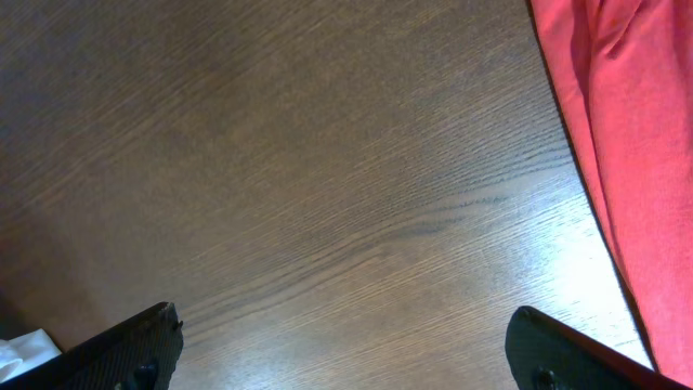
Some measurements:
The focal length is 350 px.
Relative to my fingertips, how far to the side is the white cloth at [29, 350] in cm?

In the left-right direction, the white cloth is displaced from the claw by 30.3 centimeters left.

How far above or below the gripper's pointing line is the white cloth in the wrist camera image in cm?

In end-effector coordinates, the vertical delta from the gripper's pointing axis to the white cloth is 20.6 centimeters down.

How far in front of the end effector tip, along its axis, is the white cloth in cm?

The approach depth from the fingertips to the white cloth is about 16.9 centimeters.

